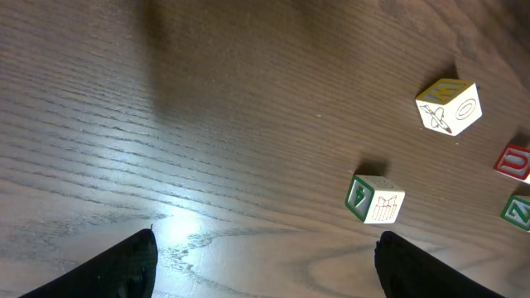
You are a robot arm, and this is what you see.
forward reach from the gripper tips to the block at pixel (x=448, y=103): 12 cm.
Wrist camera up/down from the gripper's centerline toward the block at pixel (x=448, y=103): Up.
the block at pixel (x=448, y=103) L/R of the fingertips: Right.
